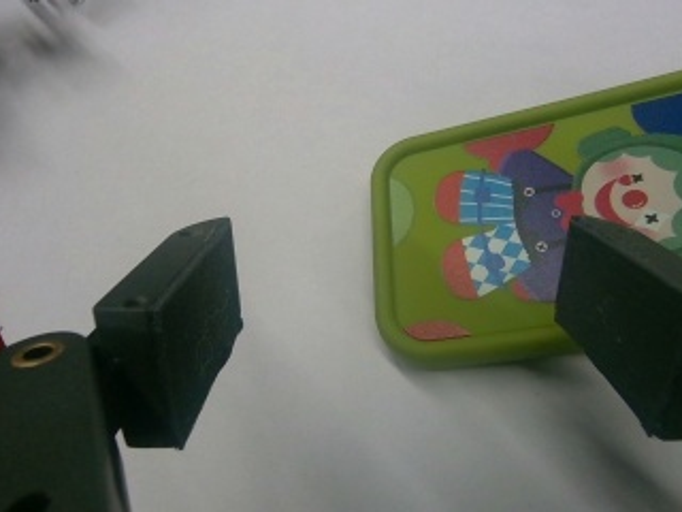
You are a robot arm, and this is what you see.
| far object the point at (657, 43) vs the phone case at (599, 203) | point at (657, 43) |
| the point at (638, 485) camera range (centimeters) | 10 |
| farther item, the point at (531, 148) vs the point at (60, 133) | point at (60, 133) |
